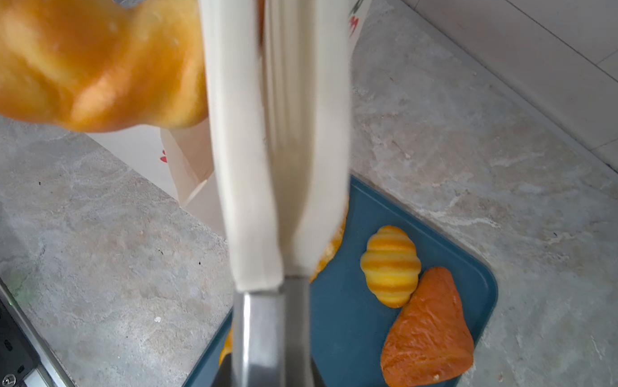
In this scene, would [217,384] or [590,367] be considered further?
[590,367]

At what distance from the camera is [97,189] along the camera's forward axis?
406 mm

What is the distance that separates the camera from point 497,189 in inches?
18.74

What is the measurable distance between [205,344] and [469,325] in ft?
1.12

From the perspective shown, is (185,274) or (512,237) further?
(512,237)

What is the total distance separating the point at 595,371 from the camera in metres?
0.44

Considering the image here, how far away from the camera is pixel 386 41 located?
0.51 meters

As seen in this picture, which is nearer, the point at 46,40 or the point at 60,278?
the point at 46,40

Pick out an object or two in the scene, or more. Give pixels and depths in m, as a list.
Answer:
- orange-brown loaf [427,328]: 0.372 m
- small striped roll [391,265]: 0.378 m

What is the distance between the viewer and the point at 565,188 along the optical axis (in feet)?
1.60

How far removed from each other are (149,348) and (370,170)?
38.2cm

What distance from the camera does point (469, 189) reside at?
1.546ft

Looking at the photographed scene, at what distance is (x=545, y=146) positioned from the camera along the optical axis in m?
0.50

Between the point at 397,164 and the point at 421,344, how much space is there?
0.729 feet

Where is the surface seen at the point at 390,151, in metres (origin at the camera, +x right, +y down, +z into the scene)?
(0.113, -0.056, 0.470)

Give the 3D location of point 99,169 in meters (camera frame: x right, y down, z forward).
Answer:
(-0.318, -0.033, 0.412)

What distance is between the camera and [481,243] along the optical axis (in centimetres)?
45.6

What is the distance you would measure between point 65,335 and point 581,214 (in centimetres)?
72.4
